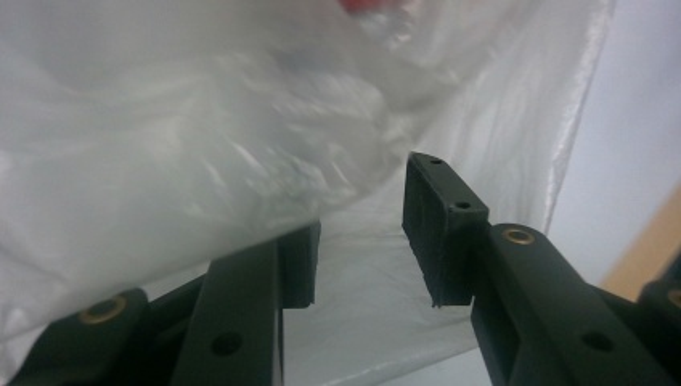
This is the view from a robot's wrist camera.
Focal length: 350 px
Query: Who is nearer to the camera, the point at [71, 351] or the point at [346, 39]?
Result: The point at [71, 351].
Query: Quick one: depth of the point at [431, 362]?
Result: 0.151 m.
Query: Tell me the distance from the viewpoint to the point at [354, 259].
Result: 0.152 m.
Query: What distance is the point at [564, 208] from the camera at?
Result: 0.173 m.
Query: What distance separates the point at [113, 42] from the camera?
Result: 0.139 m.
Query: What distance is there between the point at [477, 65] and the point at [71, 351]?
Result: 0.181 m.
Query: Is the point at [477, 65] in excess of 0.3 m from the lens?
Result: No.
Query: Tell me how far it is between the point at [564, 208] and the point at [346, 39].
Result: 0.134 m.
